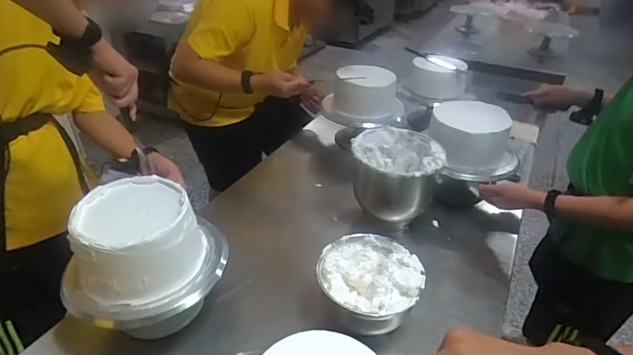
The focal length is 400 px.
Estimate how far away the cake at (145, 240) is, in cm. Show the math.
Edges: (69, 240), (205, 240)
True size ≈ 24.2 cm
Size in pixels = 205 - 69 = 136 px
Distance from the camera = focal length × true size / size in pixels = 400 × 24.2 / 136 = 71.2 cm
